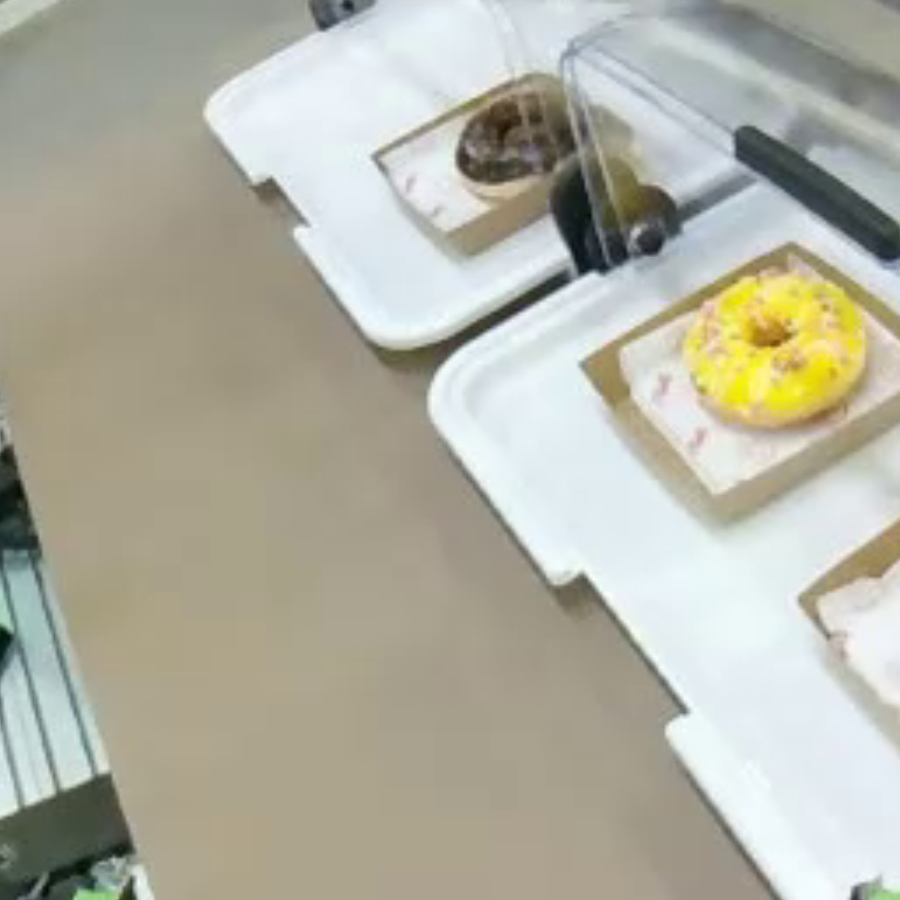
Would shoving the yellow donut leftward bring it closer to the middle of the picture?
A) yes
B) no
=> A)
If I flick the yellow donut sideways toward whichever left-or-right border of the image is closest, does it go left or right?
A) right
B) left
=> A)
